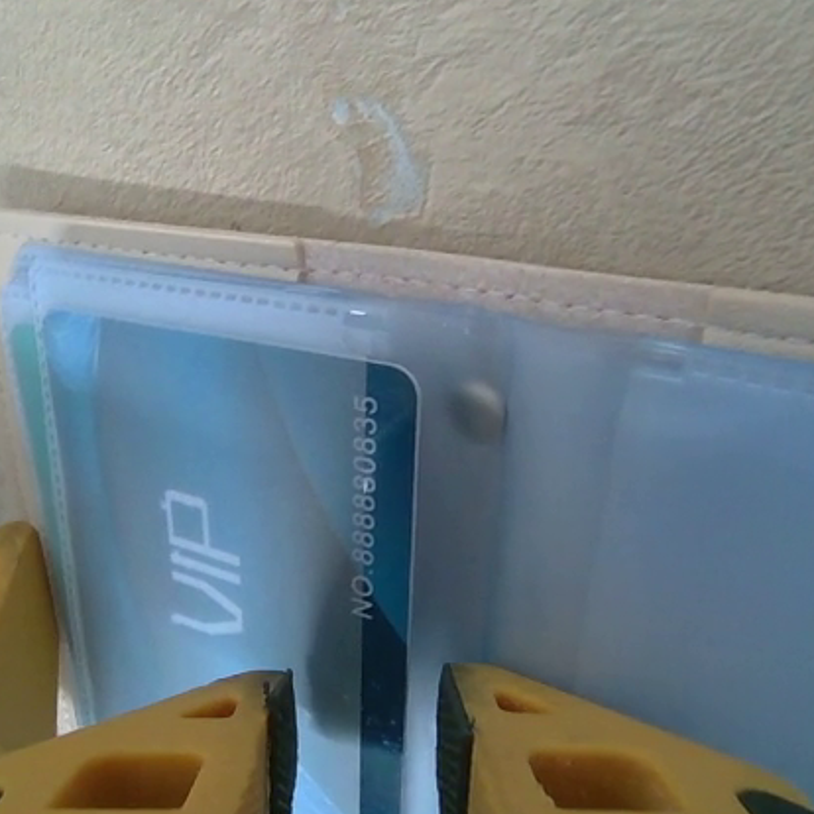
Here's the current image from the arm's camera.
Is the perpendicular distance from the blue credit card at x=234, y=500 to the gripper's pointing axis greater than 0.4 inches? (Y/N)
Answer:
Y
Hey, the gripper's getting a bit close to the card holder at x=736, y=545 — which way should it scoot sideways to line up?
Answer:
Right
